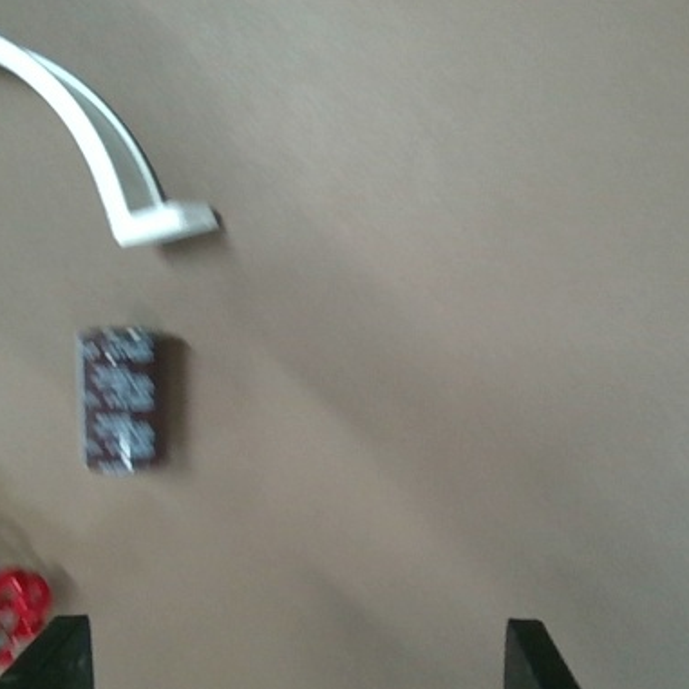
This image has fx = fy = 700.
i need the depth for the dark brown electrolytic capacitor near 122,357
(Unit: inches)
9.0 inches.
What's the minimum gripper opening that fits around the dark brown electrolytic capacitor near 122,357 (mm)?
25 millimeters.
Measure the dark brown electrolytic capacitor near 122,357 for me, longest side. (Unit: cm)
4.9 centimeters.
